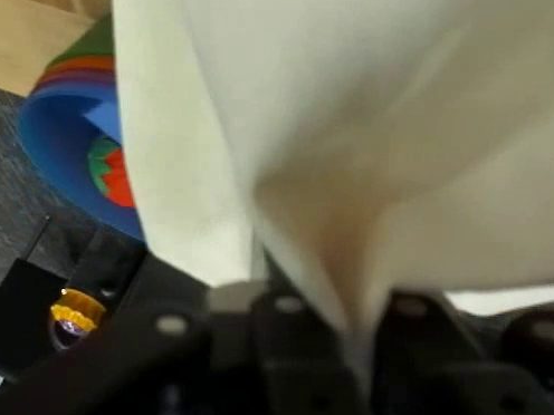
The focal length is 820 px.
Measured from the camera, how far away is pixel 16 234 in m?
3.807

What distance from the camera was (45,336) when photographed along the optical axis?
283.8 centimetres

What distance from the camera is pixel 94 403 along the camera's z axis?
9.9 cm

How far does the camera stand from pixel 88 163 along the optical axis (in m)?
0.379

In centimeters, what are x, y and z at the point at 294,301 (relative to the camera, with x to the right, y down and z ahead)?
(0.2, 1.5, 12.9)

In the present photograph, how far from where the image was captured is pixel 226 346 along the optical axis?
12.4 cm

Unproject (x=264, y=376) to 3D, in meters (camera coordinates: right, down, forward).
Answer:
(-0.002, 0.021, 0.103)

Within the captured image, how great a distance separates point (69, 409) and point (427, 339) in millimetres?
53

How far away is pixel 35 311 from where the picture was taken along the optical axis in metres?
2.967

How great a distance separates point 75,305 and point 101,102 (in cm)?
224.6

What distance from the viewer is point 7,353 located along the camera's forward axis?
2.864m

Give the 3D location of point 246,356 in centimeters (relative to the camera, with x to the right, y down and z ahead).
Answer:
(-0.5, 2.2, 12.2)

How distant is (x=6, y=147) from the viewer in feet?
9.905

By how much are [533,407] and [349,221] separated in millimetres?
59

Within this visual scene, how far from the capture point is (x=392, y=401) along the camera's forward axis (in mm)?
125
